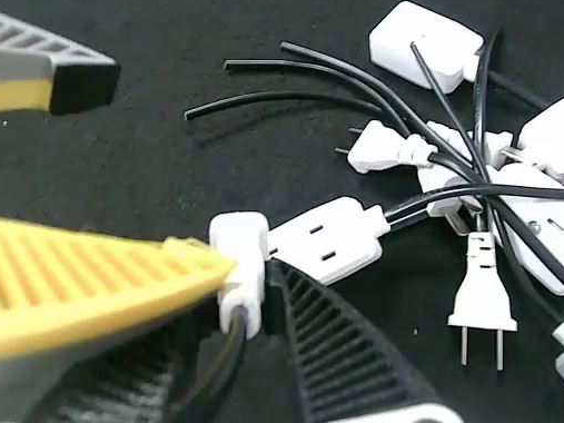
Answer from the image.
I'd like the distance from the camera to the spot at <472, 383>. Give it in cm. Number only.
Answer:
19.8
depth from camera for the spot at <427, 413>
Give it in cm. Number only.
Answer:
8.1
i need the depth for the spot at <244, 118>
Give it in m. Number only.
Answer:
0.274
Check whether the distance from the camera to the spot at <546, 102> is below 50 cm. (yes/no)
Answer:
yes
